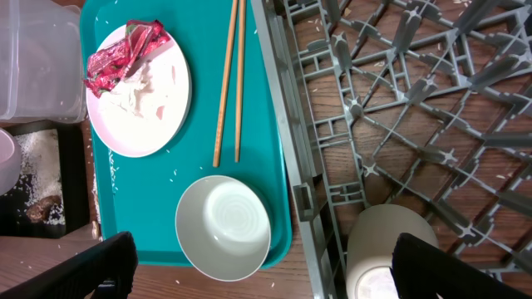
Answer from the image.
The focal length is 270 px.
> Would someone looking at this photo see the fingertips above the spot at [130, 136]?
No.
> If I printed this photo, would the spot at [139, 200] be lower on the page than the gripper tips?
No.
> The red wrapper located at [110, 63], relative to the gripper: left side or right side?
Left.
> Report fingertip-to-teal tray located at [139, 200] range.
I estimate 0.360 metres.
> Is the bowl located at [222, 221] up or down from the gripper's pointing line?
The gripper should go down.
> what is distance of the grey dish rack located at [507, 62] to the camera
That's 0.177 metres.
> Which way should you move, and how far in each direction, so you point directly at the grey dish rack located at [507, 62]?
0.160 metres right and 0.049 metres up, roughly.
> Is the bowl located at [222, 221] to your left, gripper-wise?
Yes.
